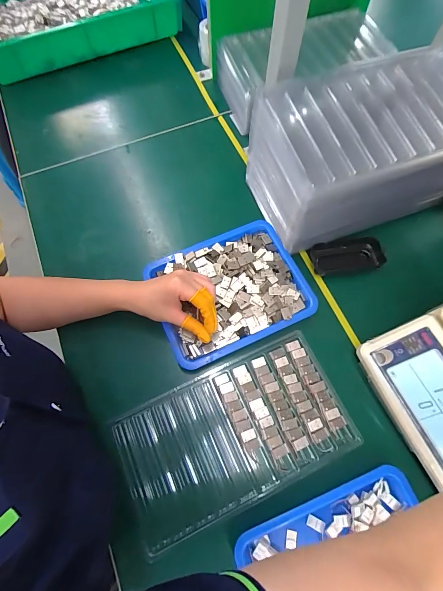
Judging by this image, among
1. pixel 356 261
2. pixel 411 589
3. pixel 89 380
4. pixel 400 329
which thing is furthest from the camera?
pixel 356 261

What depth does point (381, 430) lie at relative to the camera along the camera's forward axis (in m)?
0.398

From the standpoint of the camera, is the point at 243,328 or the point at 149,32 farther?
the point at 149,32

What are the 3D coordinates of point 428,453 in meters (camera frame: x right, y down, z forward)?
(0.244, 0.186, 0.357)

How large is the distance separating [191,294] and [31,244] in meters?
1.317

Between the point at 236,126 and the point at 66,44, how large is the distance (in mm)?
403

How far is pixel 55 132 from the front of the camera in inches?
24.13

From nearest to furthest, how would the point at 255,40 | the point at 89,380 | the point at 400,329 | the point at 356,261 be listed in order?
the point at 400,329
the point at 89,380
the point at 356,261
the point at 255,40

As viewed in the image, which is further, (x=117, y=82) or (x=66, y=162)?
(x=117, y=82)

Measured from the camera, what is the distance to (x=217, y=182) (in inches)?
23.78

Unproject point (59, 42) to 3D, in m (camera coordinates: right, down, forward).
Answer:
(-0.335, -0.522, 0.627)

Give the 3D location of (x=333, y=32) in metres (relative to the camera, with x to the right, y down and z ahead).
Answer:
(0.222, -0.524, 0.604)

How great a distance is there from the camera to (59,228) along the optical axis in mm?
508

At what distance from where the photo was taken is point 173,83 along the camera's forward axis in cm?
68.1

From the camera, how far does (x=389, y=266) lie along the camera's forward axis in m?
0.495

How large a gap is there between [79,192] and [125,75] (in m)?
0.339

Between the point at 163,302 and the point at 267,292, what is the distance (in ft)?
0.499

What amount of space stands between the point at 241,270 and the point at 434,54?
0.403 m

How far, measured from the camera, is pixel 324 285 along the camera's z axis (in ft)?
1.530

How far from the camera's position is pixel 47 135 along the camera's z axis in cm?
60.8

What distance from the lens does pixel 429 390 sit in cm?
36.7

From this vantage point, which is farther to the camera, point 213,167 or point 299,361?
point 213,167
